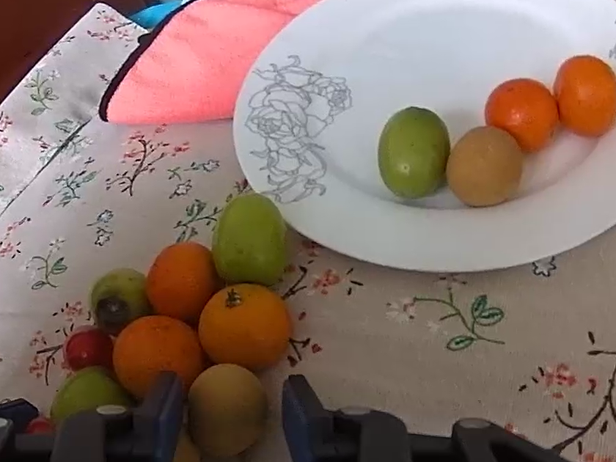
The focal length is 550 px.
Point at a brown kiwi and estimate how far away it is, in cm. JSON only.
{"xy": [228, 419], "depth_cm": 15.9}
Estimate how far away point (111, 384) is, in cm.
18.8
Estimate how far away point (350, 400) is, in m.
0.167
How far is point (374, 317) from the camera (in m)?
0.181
